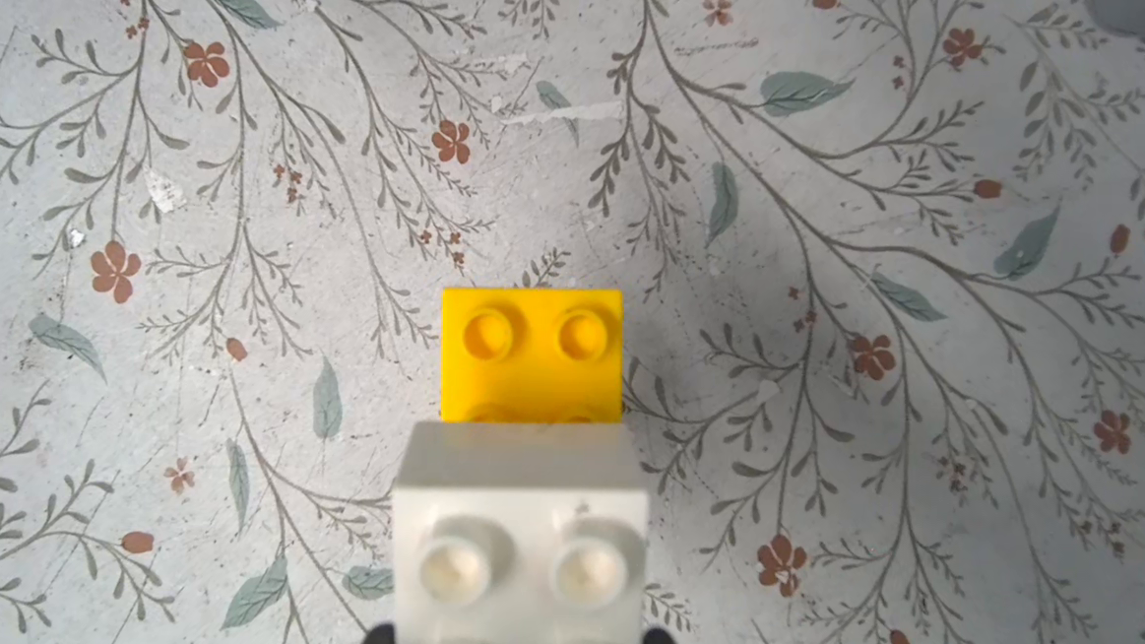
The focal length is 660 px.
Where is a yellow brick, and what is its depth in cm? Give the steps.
Pixel: (530, 346)
Edge pixels: (442, 355), (621, 356)
Size in pixels = √((621 - 442)² + (356 - 355)²) = 179 px
Real size ≈ 3.1 cm
Depth = focal length · real size / size in pixels = 660 · 3.1 / 179 = 11.4 cm
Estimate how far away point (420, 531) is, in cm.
8.1
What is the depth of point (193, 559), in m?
0.229
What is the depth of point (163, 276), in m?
0.228
